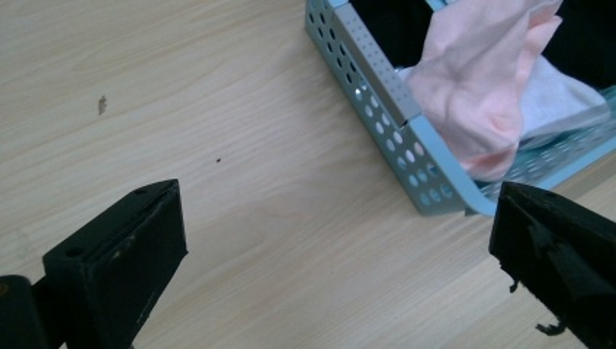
I want to know how far the pink cloth @ (480,80) is from the camera. In inches, please. Round it. It may not be in the frame, in which case answer 'None'. Answer: In camera coordinates, the pink cloth @ (480,80) has a depth of 9 inches.
Looking at this photo, what's the depth of the spot at (233,45)? In inches, please. Round it. Answer: The spot at (233,45) lies at roughly 10 inches from the camera.
Distance of the spot at (209,130) from the lens? In inches, please. Round it. Answer: Measured from the camera, the spot at (209,130) is 10 inches away.
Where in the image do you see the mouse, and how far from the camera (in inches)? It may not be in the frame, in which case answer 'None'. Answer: None
